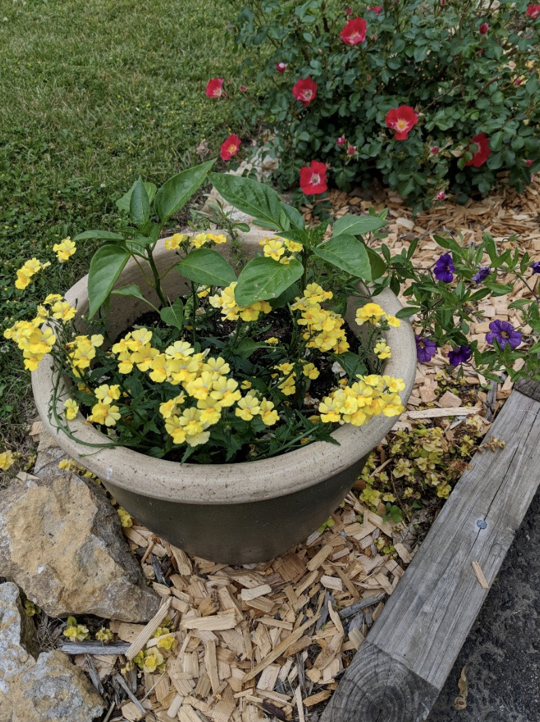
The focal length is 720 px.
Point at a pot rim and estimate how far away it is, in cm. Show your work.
Position in the image: (231, 474)
Edges: (75, 459), (396, 419)
Span in the image = sqrt((396 - 75)^2 + (459 - 419)^2) = 323 px
Real span: about 33.2 cm
Depth = focal length * real span / span in the image = 720 * 33.2 / 323 = 74.0 cm
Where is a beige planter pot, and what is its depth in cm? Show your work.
Position in the image: (228, 491)
Edges: (46, 427), (358, 474)
Span in the image = sqrt((358 - 46)^2 + (474 - 427)^2) = 316 px
Real span: about 34.1 cm
Depth = focal length * real span / span in the image = 720 * 34.1 / 316 = 77.7 cm
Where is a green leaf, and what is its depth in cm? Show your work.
Position in the image: (251, 198)
Edges: (210, 173), (288, 220)
Span in the image = sqrt((288 - 210)^2 + (220 - 173)^2) = 91 px
Real span: about 10.2 cm
Depth = focal length * real span / span in the image = 720 * 10.2 / 91 = 80.7 cm
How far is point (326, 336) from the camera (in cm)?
80.8
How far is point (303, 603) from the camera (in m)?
1.018
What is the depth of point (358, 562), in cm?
105.9
